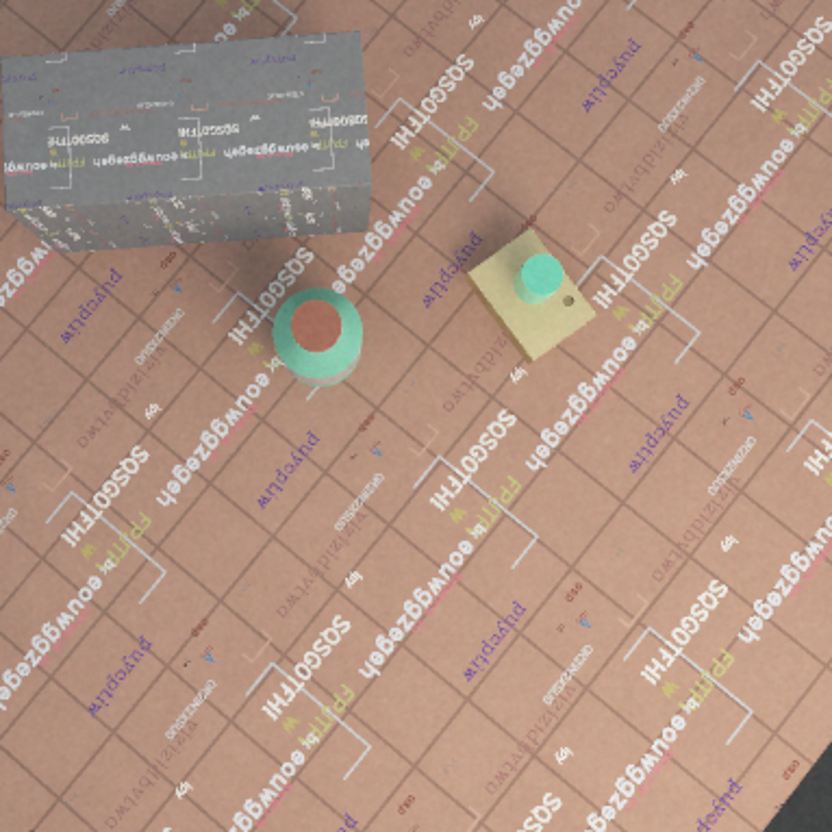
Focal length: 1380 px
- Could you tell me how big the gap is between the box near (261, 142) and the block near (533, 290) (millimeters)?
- around 72 millimetres
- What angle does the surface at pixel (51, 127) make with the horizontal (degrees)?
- around 0°
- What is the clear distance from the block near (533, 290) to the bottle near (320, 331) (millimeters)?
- around 79 millimetres
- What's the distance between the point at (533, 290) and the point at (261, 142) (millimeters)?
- around 197 millimetres
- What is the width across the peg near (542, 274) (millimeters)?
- around 26 millimetres
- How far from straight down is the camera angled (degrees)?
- around 4°
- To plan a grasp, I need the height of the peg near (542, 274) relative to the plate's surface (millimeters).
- around 43 millimetres
